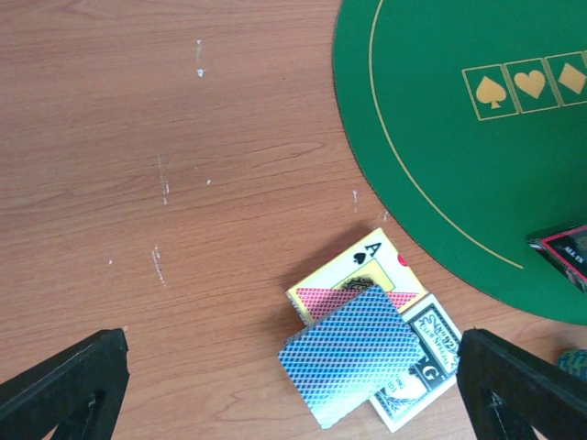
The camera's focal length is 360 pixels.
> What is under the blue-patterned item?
other playing card packs
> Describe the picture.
A gripper hovers over a wooden table with a few playing card packs beside a green card-table mat.
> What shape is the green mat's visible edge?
curved, like part of a circle
> So how far away from us is the surface at 552,368 in this picture? Measure in metres.
Somewhere near 0.068 m.
> Please report the distance between the lens and the cards @ 353,368. Measure in metres.
Somewhere near 0.254 m.
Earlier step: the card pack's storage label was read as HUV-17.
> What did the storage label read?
The storage label read HUV-17.
> Find the distance between the mat @ 459,165 and the camera. Measure in metres.
Roughly 0.329 m from the viewpoint.
